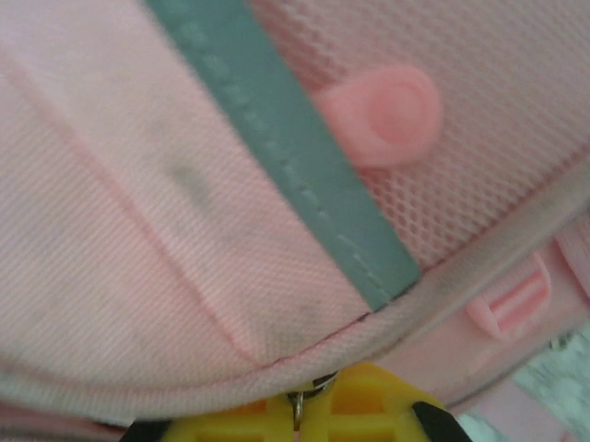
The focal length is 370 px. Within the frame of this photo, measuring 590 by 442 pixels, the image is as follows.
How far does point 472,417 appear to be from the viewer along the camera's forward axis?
201 mm

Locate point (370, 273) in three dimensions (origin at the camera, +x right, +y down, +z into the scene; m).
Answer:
(0.013, 0.009, 0.062)

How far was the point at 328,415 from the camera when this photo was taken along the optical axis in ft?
0.198

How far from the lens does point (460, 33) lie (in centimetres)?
5.7

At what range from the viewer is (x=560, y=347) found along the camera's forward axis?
20.9 centimetres

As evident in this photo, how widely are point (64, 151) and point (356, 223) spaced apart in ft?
0.154

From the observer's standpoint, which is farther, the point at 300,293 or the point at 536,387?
the point at 536,387

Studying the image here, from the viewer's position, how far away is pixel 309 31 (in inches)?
2.22

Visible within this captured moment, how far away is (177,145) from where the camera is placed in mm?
54

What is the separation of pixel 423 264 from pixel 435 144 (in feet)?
0.068

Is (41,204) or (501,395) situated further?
(501,395)

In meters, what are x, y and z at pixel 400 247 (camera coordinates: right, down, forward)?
(0.018, 0.004, 0.063)

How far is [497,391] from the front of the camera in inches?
7.98

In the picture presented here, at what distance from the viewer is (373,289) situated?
2.46 inches

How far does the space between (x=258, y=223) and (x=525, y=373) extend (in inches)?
8.64

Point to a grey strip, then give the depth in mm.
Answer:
(295, 156), 57 mm

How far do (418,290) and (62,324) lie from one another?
0.058 meters
